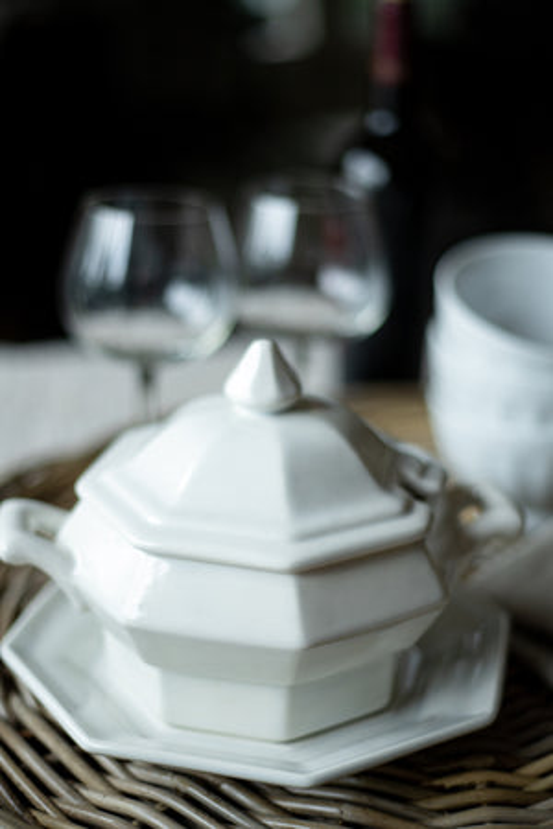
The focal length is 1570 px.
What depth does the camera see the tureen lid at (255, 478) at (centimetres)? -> Depth: 60.5 cm.
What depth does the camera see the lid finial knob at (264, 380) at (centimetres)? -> Depth: 61.8 cm.
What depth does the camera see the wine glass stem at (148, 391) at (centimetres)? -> Depth: 96.1 cm.
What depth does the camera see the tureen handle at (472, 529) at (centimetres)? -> Depth: 65.7 cm.
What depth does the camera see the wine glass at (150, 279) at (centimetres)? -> Depth: 93.0 cm.
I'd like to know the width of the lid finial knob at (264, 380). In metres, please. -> It measures about 0.027 m.
